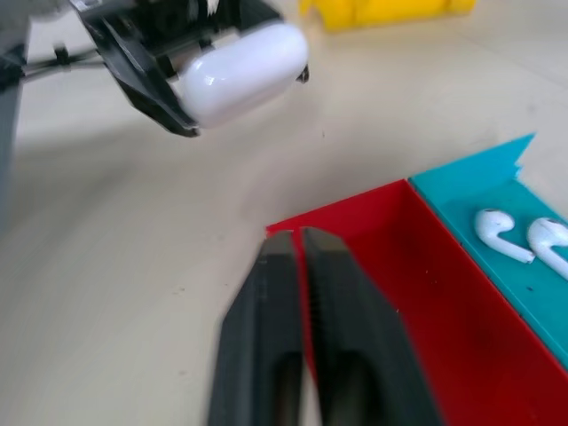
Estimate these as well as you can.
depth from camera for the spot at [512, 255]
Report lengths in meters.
0.184 meters
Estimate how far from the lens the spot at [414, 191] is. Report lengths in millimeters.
175 millimeters
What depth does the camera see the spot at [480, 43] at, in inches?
12.7 inches
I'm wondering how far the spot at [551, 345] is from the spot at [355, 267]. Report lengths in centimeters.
12.5 centimeters
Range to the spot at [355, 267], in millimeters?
74 millimeters
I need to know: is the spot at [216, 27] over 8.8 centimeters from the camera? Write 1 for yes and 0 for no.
1
